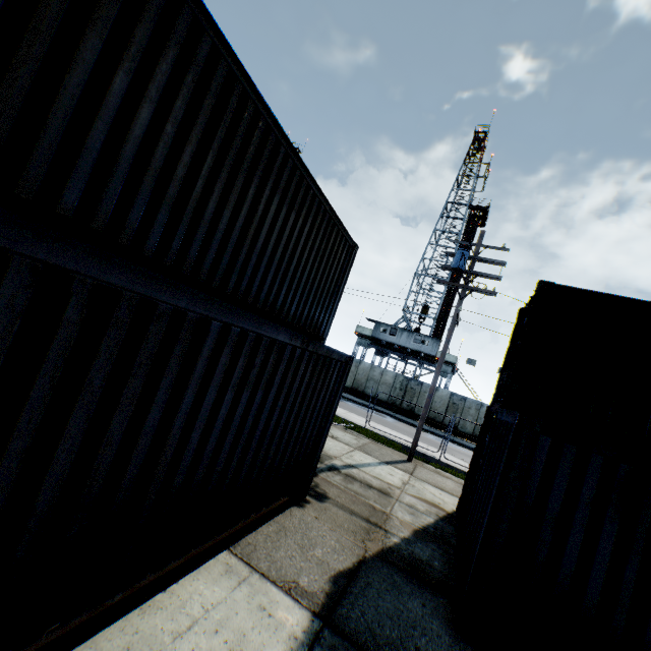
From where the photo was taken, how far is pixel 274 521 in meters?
5.36

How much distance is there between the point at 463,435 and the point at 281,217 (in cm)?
2678

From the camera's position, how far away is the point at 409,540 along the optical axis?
6340mm

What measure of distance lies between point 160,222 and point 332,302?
540 cm

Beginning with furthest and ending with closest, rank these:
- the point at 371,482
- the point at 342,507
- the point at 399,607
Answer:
1. the point at 371,482
2. the point at 342,507
3. the point at 399,607

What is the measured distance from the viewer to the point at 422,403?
93.9 feet

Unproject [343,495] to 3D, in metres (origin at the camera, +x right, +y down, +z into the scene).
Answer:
(0.40, 3.84, 7.34)

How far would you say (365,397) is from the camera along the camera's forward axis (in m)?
30.5

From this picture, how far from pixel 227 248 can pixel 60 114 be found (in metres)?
2.34

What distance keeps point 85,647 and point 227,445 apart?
1.85 m

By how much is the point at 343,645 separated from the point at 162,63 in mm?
6428

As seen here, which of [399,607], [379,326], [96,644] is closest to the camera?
[96,644]

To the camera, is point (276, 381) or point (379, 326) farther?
point (379, 326)

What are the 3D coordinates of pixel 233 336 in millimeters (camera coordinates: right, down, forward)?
(-943, 109, 3334)

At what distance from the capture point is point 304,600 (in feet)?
12.8

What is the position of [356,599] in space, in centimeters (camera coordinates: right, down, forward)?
(40, 357, 424)

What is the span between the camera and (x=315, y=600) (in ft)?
13.1

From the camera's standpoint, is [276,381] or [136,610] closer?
[136,610]

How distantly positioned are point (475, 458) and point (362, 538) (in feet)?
15.5

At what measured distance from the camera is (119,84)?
309 centimetres

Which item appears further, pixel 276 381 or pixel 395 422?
pixel 395 422

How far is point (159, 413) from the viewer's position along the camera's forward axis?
9.06ft

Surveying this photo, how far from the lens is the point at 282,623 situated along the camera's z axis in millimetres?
3498
